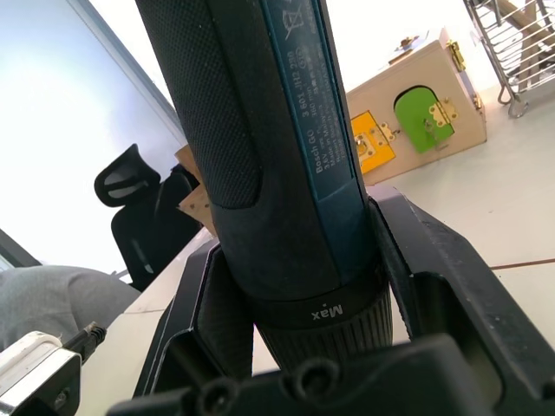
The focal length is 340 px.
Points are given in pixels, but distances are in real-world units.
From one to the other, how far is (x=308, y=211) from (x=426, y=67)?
37.1 centimetres

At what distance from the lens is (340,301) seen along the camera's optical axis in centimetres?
7.2

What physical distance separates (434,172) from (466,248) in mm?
376

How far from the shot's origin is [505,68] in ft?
1.240

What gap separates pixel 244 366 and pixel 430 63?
0.384 meters

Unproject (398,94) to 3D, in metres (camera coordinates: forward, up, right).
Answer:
(0.393, 0.127, 0.138)

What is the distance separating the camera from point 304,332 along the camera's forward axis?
7.6 cm

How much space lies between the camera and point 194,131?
0.064 meters

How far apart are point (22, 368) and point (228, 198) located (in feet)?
0.507

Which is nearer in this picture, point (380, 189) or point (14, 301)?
point (380, 189)

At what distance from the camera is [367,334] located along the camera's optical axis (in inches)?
3.10

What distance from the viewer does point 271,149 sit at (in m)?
0.060

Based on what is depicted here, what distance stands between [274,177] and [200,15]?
30 millimetres

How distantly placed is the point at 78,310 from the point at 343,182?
1.008 meters

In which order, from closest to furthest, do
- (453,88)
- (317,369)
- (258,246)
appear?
1. (317,369)
2. (258,246)
3. (453,88)

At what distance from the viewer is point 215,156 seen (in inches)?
2.51

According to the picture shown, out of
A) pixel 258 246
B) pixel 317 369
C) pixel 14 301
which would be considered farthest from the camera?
pixel 14 301

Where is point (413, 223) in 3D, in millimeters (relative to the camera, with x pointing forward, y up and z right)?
(67, -4, 26)

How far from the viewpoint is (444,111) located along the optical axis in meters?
0.383

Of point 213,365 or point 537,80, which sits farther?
point 537,80

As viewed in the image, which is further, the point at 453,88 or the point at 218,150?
the point at 453,88

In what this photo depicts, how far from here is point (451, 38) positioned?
398mm

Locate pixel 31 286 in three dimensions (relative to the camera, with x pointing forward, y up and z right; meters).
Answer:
(0.864, -0.210, -0.637)
